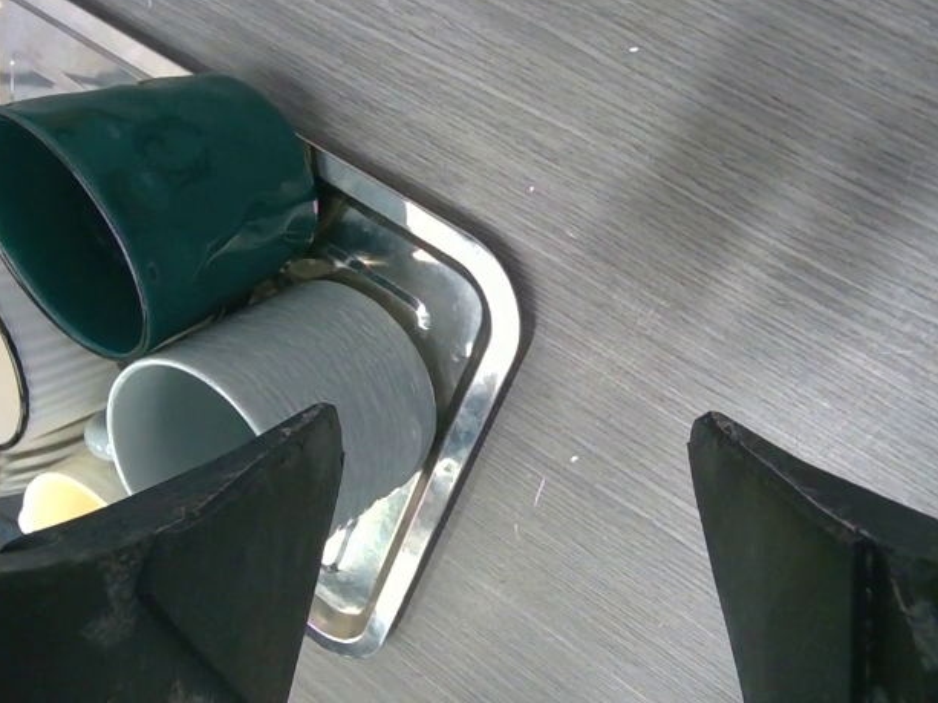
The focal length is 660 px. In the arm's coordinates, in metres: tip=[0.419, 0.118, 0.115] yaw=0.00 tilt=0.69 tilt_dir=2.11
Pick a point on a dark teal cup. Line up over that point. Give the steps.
Dark teal cup: at (141, 183)
Going straight down, the gripper lands at: (629, 316)
Error right in the picture ≈ -0.136 m
Error up in the picture ≈ 0.049 m
Picture right, in the arm's axes = (cos(yaw), sin(yaw)) = (cos(0.00), sin(0.00)) = (1.000, 0.000)
Picture up, in the arm's axes = (-sin(yaw), cos(yaw)) = (0.000, 1.000)
Move = error right × picture right + error up × picture up = -0.136 × (1.000, 0.000) + 0.049 × (0.000, 1.000) = (-0.136, 0.049) m
Target = tip + move = (0.419, 0.118) + (-0.136, 0.049) = (0.283, 0.167) m
Distance to move = √((-0.136)² + 0.049²) = 0.145 m
Lined up before moving (within 0.02 m)? 0.145 ≥ 0.02, so no
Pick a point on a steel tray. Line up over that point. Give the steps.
Steel tray: at (23, 45)
Going straight down, the gripper lands at: (629, 316)
Error right in the picture ≈ -0.310 m
Error up in the picture ≈ 0.108 m
Picture right, in the arm's axes = (cos(yaw), sin(yaw)) = (cos(0.00), sin(0.00)) = (1.000, 0.000)
Picture up, in the arm's axes = (-sin(yaw), cos(yaw)) = (0.000, 1.000)
Move = error right × picture right + error up × picture up = -0.310 × (1.000, 0.000) + 0.108 × (0.000, 1.000) = (-0.310, 0.108) m
Target = tip + move = (0.419, 0.118) + (-0.310, 0.108) = (0.109, 0.226) m
Distance to move = √((-0.310)² + 0.108²) = 0.328 m
Lined up before moving (within 0.02 m)? 0.328 ≥ 0.02, so no
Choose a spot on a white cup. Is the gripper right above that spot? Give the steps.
White cup: at (312, 349)
Going straight down, the gripper lands at: (629, 316)
Error right in the picture ≈ -0.105 m
Error up in the picture ≈ -0.012 m
Picture right, in the arm's axes = (cos(yaw), sin(yaw)) = (cos(0.00), sin(0.00)) = (1.000, 0.000)
Picture up, in the arm's axes = (-sin(yaw), cos(yaw)) = (0.000, 1.000)
Move = error right × picture right + error up × picture up = -0.105 × (1.000, 0.000) + (-0.012) × (0.000, 1.000) = (-0.105, -0.012) m
Target = tip + move = (0.419, 0.118) + (-0.105, -0.012) = (0.314, 0.106) m
Distance to move = √((-0.105)² + (-0.012)²) = 0.106 m
Lined up (within 0.02 m)? 0.106 ≥ 0.02, so no
